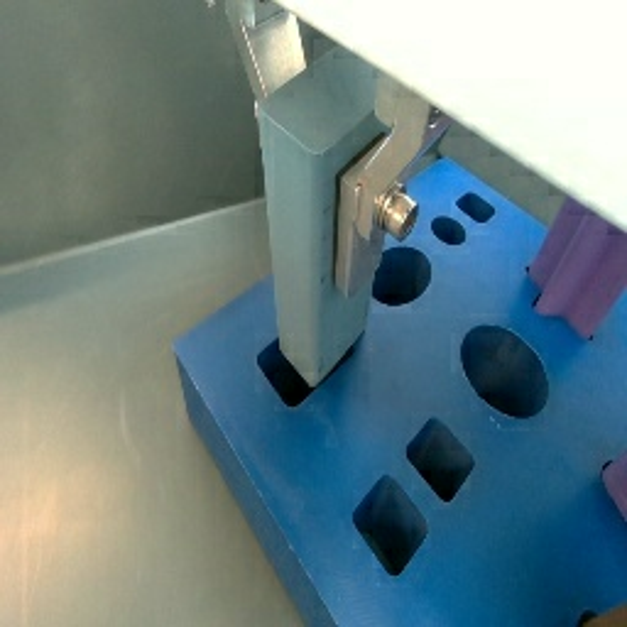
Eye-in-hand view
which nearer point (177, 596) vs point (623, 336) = point (177, 596)
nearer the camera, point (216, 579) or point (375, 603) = point (375, 603)
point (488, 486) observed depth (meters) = 0.157
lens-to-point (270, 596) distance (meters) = 0.175
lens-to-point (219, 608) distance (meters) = 0.171
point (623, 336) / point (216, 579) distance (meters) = 0.234
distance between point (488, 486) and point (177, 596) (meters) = 0.142
